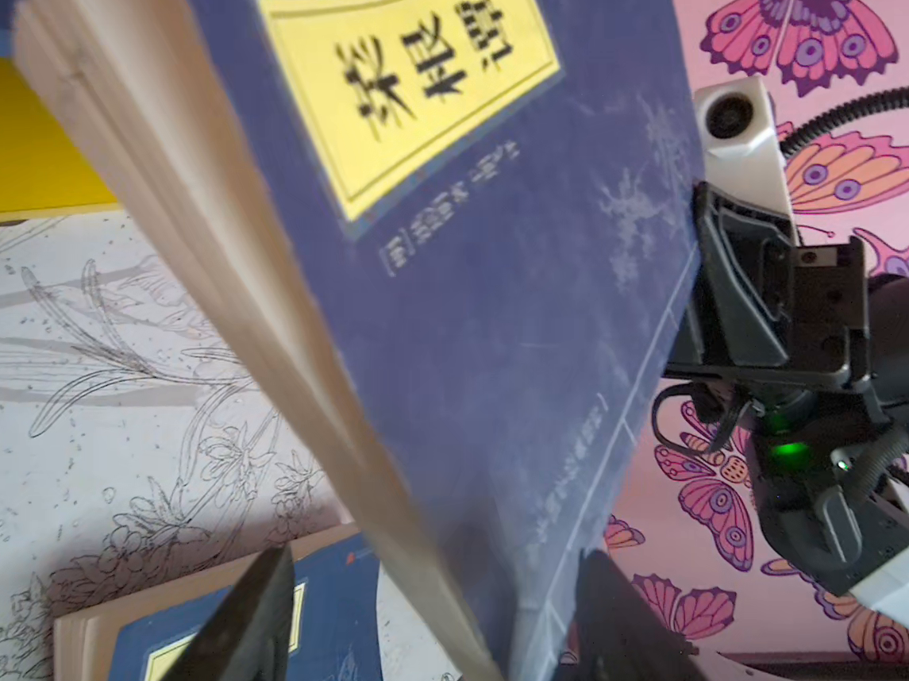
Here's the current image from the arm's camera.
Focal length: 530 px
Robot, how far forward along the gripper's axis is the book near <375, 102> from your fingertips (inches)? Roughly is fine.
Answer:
1 inch
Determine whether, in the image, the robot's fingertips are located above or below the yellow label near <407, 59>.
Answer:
below
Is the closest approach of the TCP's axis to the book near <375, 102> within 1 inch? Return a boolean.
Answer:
false
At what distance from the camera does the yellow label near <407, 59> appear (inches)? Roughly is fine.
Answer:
4 inches
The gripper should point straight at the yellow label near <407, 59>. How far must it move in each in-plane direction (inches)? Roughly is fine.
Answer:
left: 0 inches; up: 3 inches
